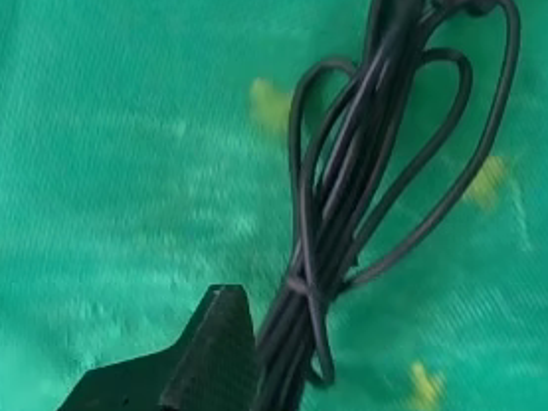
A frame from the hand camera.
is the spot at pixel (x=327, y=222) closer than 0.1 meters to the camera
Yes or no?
no

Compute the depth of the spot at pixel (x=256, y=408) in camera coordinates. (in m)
0.219 meters

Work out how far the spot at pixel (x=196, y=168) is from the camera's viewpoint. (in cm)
21.6 centimeters

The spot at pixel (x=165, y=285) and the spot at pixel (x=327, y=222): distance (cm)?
4.2 centimeters

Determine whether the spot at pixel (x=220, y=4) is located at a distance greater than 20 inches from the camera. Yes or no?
no

